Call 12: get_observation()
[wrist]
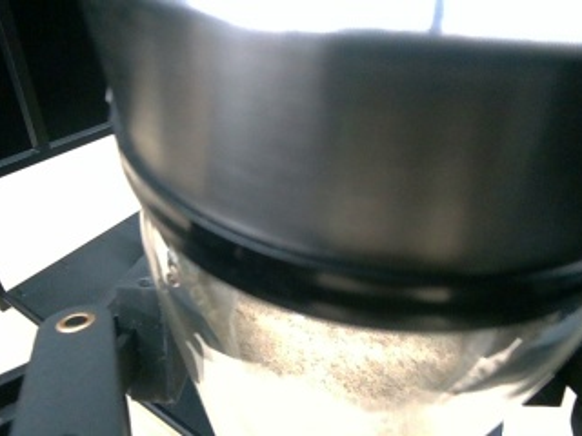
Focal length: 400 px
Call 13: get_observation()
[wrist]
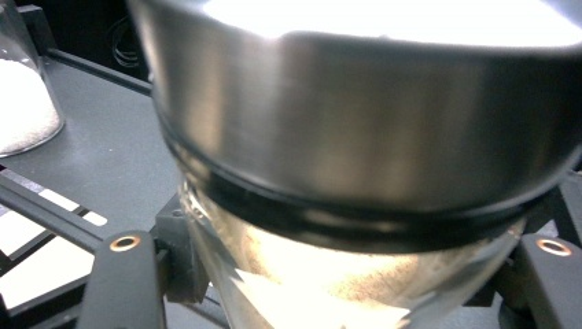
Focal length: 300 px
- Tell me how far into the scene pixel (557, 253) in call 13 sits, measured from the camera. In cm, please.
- 6.4 cm
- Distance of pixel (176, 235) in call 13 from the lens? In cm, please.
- 7.5 cm
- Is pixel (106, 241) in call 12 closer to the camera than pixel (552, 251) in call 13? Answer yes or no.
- no
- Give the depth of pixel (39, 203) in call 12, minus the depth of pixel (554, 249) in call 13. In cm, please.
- 30.3 cm
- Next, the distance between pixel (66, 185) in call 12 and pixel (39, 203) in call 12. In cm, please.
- 3.1 cm
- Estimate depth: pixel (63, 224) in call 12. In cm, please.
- 40.0 cm
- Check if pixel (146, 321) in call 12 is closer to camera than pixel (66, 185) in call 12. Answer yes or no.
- yes
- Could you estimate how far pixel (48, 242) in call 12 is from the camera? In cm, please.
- 39.1 cm
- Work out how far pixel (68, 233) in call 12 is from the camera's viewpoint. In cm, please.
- 40.9 cm
